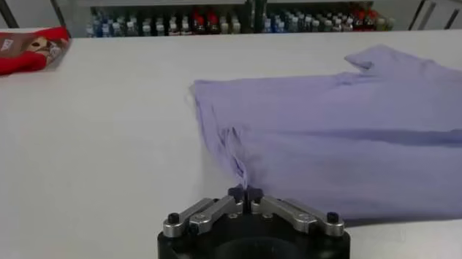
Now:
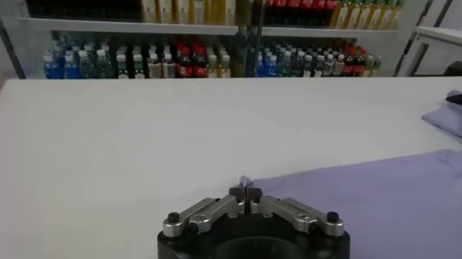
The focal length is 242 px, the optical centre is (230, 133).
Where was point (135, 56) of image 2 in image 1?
[158, 26]
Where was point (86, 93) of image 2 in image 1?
[119, 44]
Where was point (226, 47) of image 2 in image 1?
[238, 16]
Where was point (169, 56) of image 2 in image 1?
[186, 25]
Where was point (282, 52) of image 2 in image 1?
[290, 19]
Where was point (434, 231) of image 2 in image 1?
[303, 107]
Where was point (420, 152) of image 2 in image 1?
[329, 76]
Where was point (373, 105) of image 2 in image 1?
[317, 50]
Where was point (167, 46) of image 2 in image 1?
[185, 16]
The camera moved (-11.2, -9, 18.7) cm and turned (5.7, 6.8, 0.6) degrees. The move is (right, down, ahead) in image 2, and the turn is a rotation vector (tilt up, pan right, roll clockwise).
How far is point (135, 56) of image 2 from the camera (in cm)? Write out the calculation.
Same point in image 1: (158, 26)
Lens distortion: small
With the camera's turn undone = (158, 26) rotated by (-5.7, -6.8, -0.6) degrees = (128, 51)
Disparity in x = 128 - 135 = -7 px, too small to triangulate
Estimated depth ≈ 112.2 cm
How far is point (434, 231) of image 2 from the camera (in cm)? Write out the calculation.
Same point in image 1: (303, 107)
Lens distortion: small
With the camera's turn undone = (303, 107) rotated by (-5.7, -6.8, -0.6) degrees = (272, 131)
Disparity in x = 272 - 434 = -162 px
Pixels from centre = 272 - 230 = 42 px
Depth = (focal length × move right - pixels from centre × move ahead) / disparity = (242 × (-11.2) - 42 × 18.7) / (-162) = (-2710.4 - 785.4) / (-162) = -3495.8 / (-162) = 21.6 cm
